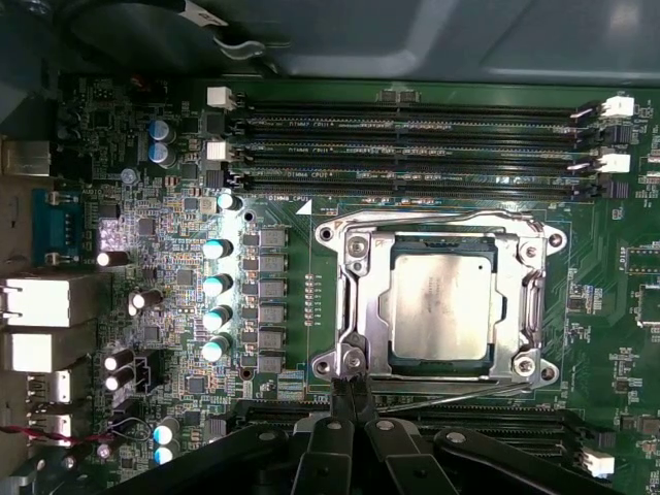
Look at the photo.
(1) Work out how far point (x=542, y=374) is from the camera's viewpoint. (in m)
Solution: It's 0.171 metres away.
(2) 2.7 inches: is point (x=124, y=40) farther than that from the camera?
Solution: yes
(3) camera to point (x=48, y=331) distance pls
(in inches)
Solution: 5.7 inches or so.
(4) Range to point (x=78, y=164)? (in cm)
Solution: About 16.2 centimetres.
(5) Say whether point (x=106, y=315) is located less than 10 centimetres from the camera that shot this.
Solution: no
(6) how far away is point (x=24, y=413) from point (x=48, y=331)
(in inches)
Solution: 1.6 inches or so.
